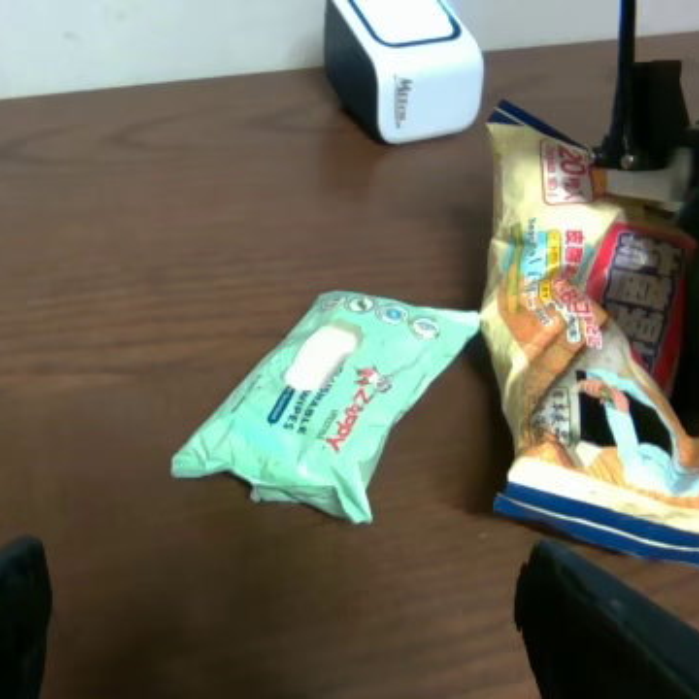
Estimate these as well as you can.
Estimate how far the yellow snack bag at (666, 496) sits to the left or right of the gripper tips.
Right: 13.1 cm

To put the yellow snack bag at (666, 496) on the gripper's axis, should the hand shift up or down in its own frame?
Down

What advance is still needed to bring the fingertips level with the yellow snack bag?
9.7 cm

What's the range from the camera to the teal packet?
24.4 cm

